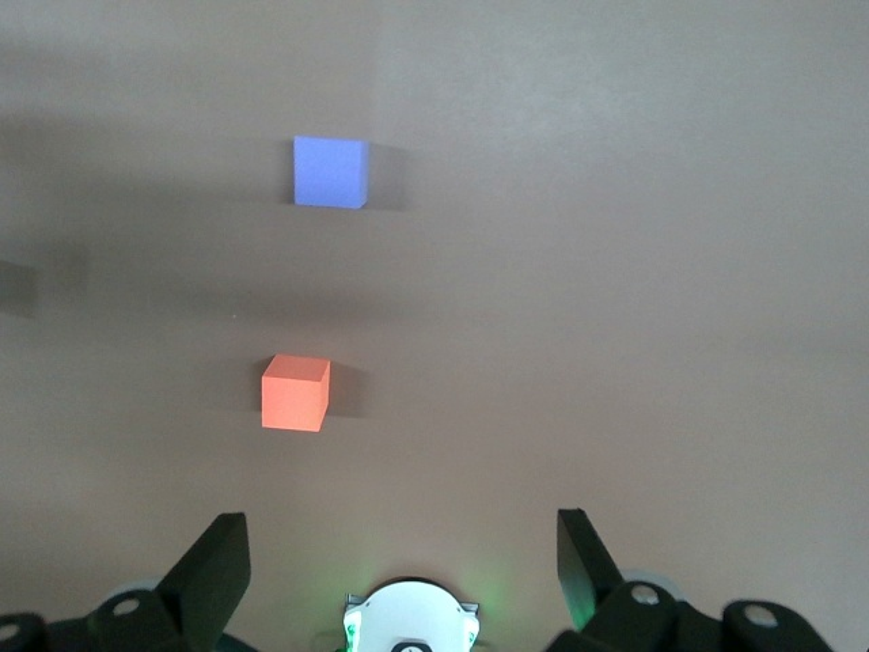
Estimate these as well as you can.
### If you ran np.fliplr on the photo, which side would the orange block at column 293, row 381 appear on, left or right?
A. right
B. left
A

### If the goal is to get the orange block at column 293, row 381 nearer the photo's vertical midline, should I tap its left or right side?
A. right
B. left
B

